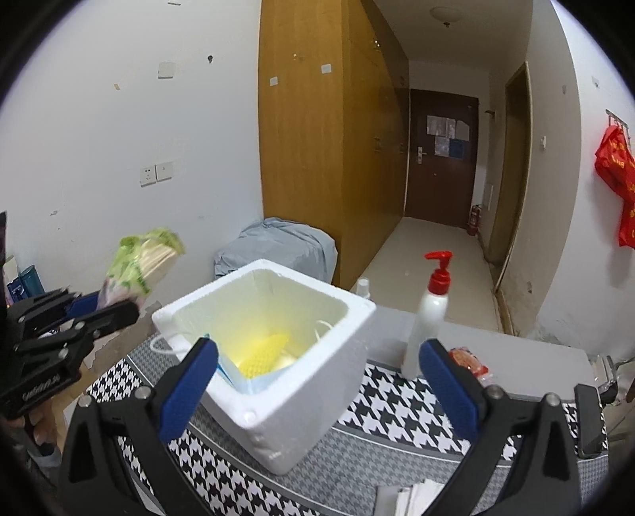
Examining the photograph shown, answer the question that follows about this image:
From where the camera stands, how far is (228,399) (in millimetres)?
144

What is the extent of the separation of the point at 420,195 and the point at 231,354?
145.64 inches

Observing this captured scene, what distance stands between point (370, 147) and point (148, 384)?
1.820 metres

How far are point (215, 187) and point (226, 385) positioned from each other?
1.302m

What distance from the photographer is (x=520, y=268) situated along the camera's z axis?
1.286m

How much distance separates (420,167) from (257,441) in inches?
149.24

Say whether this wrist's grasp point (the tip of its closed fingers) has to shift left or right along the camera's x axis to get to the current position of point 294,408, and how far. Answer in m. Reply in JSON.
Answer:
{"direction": "left", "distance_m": 0.019}

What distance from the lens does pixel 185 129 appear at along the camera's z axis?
0.932 m

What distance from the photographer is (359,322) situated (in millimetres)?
219

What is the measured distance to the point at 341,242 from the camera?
148.8 centimetres

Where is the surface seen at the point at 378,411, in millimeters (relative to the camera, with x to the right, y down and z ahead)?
(83, 194, 286)

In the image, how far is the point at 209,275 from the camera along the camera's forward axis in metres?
1.346

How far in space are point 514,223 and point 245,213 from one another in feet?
8.095

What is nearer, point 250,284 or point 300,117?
point 250,284

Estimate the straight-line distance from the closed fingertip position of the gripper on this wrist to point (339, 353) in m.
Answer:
0.077

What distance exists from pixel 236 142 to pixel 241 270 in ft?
4.169

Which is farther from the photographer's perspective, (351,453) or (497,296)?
(497,296)

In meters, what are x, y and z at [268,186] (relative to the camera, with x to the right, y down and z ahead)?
(-0.330, -0.564, 1.547)

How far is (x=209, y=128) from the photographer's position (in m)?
1.049

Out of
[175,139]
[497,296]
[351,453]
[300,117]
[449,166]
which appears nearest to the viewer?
[351,453]

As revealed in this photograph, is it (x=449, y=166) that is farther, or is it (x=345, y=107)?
(x=449, y=166)

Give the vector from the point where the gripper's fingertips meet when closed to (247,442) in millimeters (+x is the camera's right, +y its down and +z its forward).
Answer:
(-61, 109, 33)

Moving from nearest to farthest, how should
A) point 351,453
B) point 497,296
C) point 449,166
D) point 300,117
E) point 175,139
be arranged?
point 351,453 → point 175,139 → point 300,117 → point 497,296 → point 449,166

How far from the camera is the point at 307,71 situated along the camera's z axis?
41.38 inches

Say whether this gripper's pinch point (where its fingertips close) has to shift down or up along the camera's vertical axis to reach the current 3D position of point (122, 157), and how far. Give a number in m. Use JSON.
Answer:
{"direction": "up", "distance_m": 0.516}

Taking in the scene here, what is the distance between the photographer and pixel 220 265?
1283 mm

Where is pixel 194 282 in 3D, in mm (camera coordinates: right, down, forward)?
(-700, 71, 1257)
